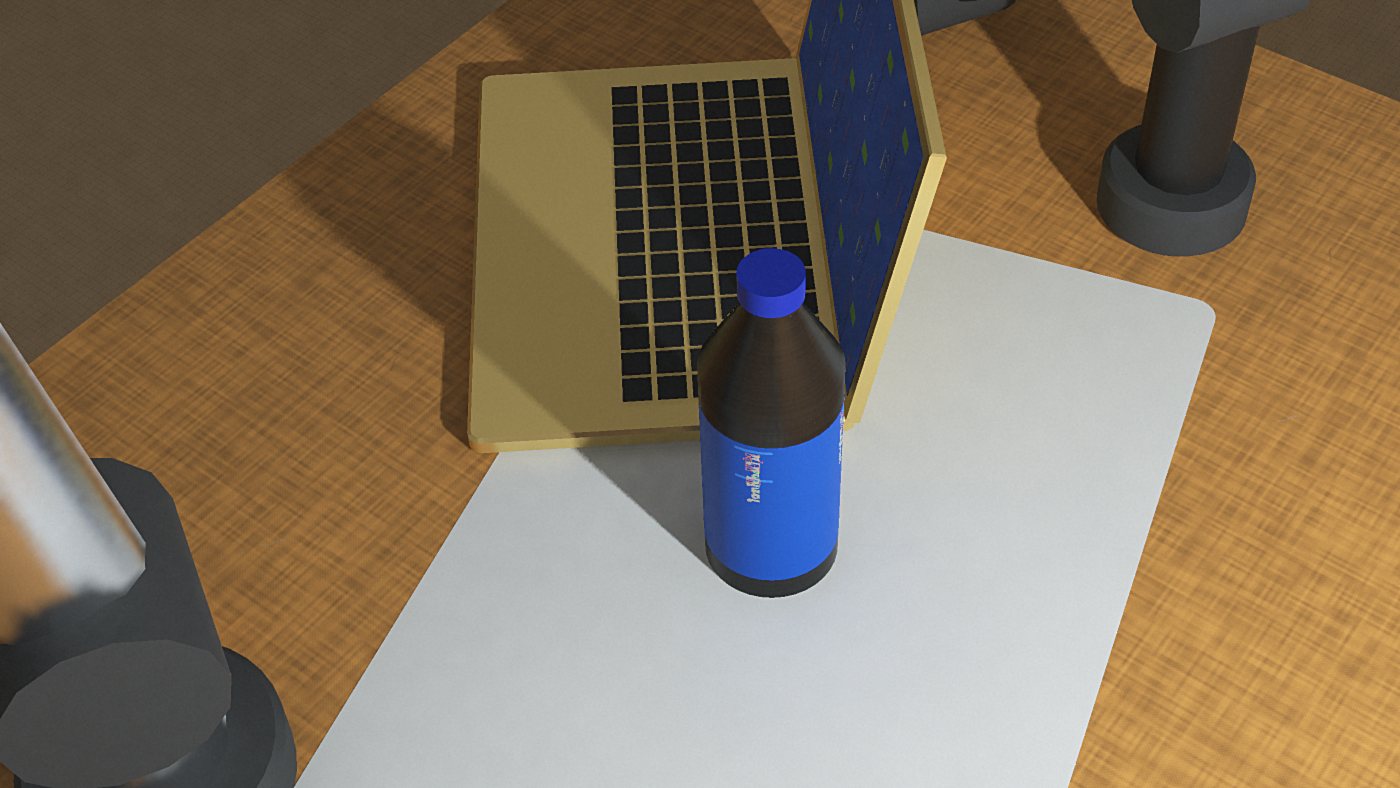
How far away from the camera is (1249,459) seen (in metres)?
1.00

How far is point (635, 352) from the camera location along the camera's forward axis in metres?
1.05

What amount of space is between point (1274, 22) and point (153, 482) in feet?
6.55

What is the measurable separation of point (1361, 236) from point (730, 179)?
0.37m

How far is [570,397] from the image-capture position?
1.03 meters

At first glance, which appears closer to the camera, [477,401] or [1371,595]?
[1371,595]

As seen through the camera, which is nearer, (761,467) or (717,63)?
(761,467)

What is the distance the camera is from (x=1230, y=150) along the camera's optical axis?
1109 millimetres

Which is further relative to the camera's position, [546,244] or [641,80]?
[641,80]

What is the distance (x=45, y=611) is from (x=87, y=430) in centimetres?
33.3

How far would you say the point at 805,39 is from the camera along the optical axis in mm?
1183

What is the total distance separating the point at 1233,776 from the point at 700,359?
0.31m

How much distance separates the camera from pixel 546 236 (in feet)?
3.64

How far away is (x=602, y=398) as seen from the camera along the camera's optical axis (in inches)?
40.37

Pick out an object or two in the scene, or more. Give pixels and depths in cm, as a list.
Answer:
- laptop (673, 213): 111.9 cm

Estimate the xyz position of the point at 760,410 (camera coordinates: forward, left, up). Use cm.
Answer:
(84.7, -2.7, -0.7)

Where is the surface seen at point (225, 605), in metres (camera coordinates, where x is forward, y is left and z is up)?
(0.957, 0.239, -0.106)

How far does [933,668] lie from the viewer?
3.019ft
